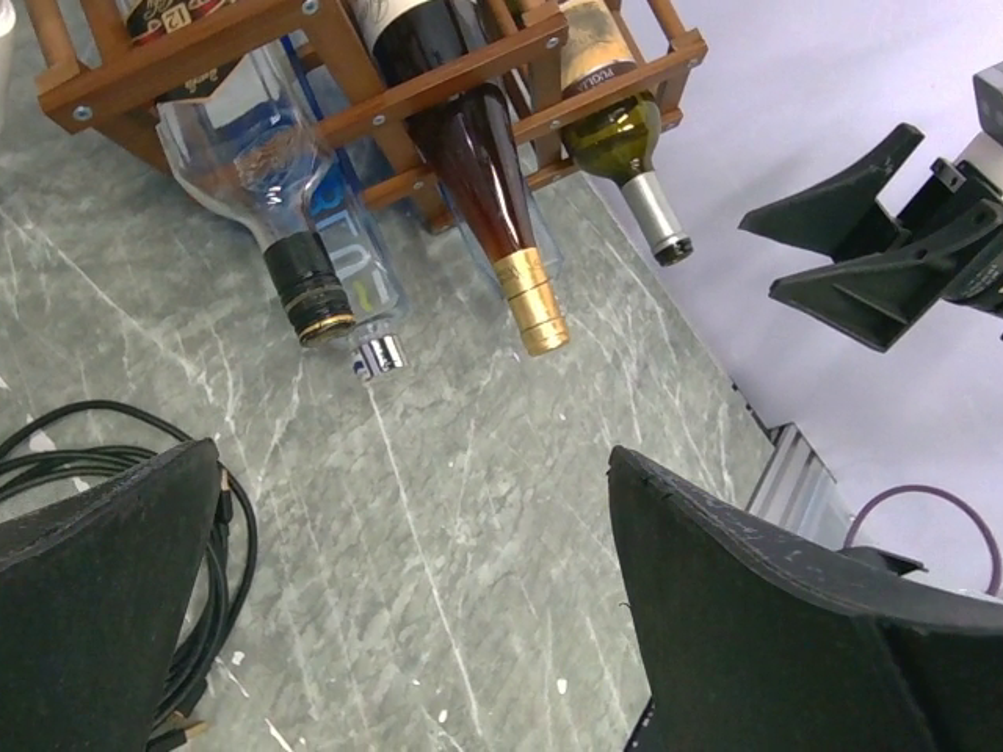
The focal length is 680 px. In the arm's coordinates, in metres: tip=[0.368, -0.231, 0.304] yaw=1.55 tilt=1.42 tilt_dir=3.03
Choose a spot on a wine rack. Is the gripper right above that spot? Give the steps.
Wine rack: pixel (101, 94)
Spot straight below the gripper: (150, 627)
Offset right in the picture ≈ -0.091 m
Offset up in the picture ≈ 0.175 m
Picture right, in the arm's axes = (cos(yaw), sin(yaw)) = (cos(1.55), sin(1.55)) = (0.021, 1.000)
Picture up, in the arm's axes = (-sin(yaw), cos(yaw)) = (-1.000, 0.021)
Move = offset right × picture right + offset up × picture up = -0.091 × (0.021, 1.000) + 0.175 × (-1.000, 0.021) = (-0.177, -0.087) m
Target = tip + move = (0.368, -0.231) + (-0.177, -0.087) = (0.191, -0.318) m
Distance to move = √((-0.177)² + (-0.087)²) = 0.197 m
Lined up (within 0.02 m)? 0.197 ≥ 0.02, so no
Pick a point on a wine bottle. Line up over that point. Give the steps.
Wine bottle: pixel (419, 32)
Spot straight below the gripper: (150, 627)
Offset right in the picture ≈ 0.051 m
Offset up in the picture ≈ 0.322 m
Picture right, in the arm's axes = (cos(yaw), sin(yaw)) = (cos(1.55), sin(1.55)) = (0.021, 1.000)
Picture up, in the arm's axes = (-sin(yaw), cos(yaw)) = (-1.000, 0.021)
Move = offset right × picture right + offset up × picture up = 0.051 × (0.021, 1.000) + 0.322 × (-1.000, 0.021) = (-0.321, 0.058) m
Target = tip + move = (0.368, -0.231) + (-0.321, 0.058) = (0.047, -0.173) m
Distance to move = √((-0.321)² + 0.058²) = 0.326 m
Lined up before moving (within 0.02 m)? 0.326 ≥ 0.02, so no
